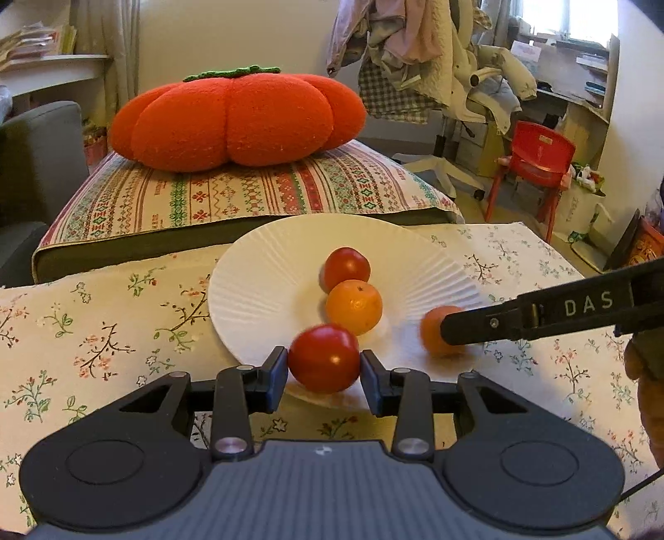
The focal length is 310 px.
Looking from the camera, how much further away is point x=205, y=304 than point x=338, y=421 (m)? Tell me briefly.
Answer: Approximately 0.069 metres.
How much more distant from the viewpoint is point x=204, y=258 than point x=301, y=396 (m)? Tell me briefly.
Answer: Roughly 0.134 metres.
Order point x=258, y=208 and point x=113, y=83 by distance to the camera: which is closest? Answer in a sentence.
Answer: Point x=258, y=208 is the nearer one.
